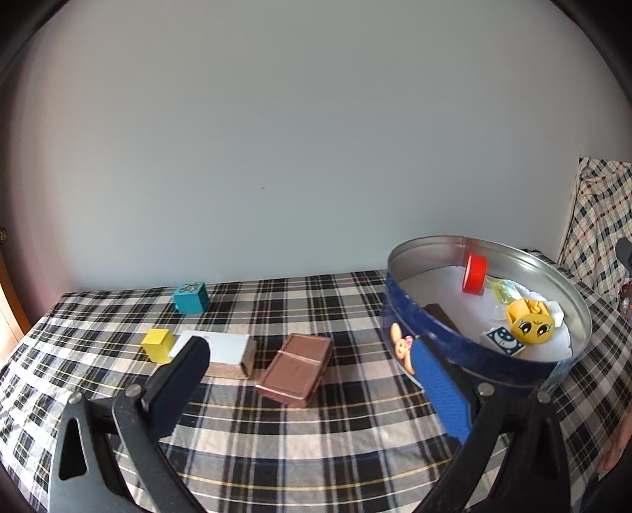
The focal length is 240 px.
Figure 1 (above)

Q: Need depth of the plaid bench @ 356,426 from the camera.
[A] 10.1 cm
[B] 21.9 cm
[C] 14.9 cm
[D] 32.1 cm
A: C
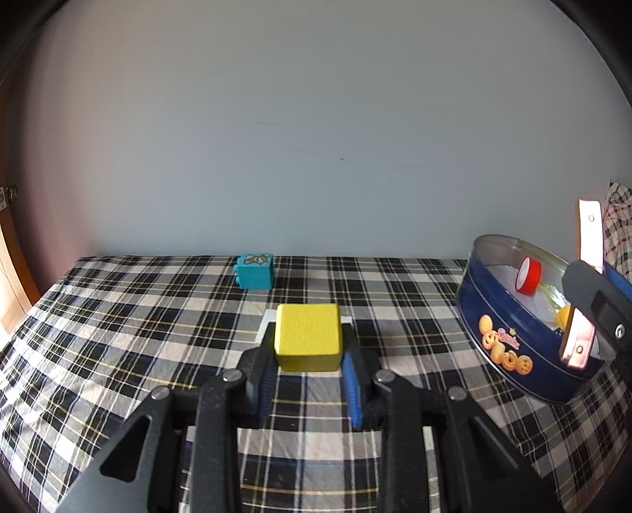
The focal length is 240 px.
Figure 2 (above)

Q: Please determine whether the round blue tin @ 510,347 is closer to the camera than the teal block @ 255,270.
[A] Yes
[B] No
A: A
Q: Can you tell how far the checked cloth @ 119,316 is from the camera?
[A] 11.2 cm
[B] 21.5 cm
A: B
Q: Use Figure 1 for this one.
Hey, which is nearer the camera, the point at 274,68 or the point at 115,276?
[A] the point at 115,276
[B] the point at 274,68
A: B
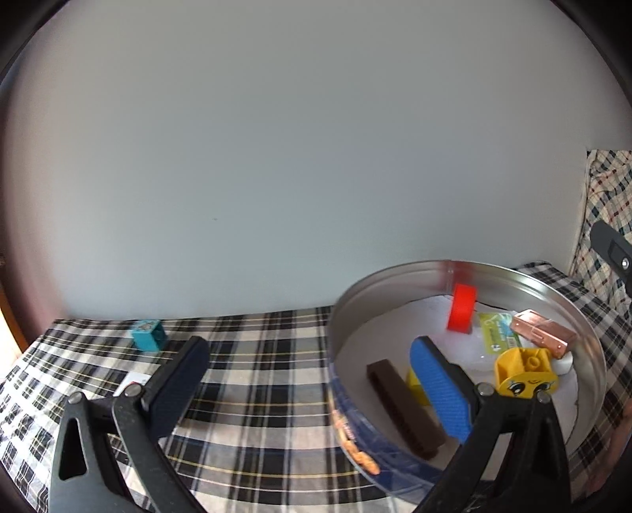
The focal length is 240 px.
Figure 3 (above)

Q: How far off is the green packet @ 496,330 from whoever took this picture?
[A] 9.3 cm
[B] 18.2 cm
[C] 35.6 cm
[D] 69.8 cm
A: B
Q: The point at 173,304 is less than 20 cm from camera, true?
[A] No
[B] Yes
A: A
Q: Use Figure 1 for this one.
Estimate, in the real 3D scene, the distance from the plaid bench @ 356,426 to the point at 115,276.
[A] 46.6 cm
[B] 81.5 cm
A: A
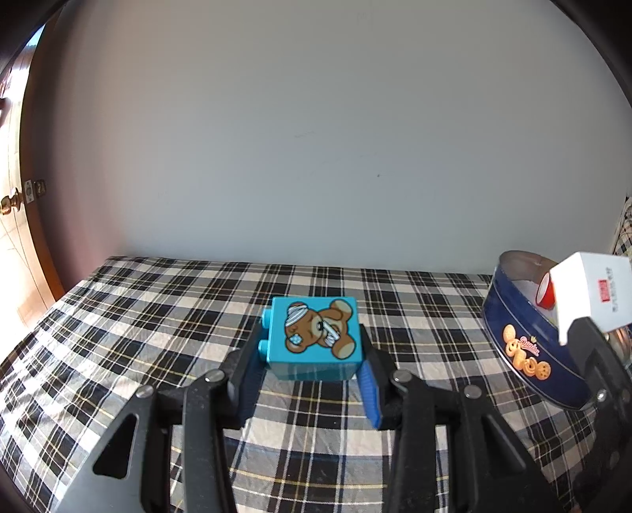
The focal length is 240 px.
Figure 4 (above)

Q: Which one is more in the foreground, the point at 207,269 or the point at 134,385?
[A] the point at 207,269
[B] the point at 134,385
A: B
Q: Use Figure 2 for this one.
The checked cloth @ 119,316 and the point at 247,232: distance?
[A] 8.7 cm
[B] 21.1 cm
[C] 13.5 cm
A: B
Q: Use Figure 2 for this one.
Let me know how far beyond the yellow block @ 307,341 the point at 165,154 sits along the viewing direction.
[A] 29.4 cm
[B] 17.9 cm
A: B
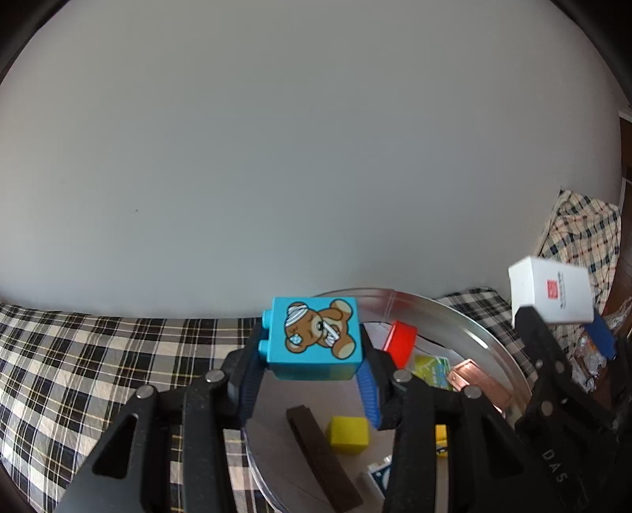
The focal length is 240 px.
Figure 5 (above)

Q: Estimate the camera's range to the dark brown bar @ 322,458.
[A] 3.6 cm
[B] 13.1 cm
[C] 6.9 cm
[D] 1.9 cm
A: B
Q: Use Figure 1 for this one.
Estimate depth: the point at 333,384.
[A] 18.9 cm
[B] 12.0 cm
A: A
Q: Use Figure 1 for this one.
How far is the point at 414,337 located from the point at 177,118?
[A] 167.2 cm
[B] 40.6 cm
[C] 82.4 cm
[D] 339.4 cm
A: B
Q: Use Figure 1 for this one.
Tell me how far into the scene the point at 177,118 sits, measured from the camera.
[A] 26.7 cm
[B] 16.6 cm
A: A
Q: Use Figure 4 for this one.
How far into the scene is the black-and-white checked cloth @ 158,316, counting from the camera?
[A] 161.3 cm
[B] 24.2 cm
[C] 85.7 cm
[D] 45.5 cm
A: B
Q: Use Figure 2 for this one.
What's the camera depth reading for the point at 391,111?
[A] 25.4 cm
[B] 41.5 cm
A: A
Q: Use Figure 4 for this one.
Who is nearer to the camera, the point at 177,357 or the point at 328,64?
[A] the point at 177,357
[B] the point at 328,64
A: A
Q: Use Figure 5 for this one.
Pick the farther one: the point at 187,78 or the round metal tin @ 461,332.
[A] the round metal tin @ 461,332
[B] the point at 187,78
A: A
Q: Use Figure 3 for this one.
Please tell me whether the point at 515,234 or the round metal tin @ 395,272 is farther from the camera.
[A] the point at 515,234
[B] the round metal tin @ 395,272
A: A
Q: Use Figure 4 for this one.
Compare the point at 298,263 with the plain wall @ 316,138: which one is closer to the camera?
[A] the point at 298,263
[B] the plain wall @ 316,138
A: B
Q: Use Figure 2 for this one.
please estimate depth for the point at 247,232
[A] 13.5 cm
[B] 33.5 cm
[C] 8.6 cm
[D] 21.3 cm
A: B
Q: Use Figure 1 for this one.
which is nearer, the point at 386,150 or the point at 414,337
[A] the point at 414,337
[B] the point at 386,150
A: A
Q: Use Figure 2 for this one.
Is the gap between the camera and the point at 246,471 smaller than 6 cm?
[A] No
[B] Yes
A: A
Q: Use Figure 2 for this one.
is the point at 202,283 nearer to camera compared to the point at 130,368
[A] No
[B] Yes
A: A
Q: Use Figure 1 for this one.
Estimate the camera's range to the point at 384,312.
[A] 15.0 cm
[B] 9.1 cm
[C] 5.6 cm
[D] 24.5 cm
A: D
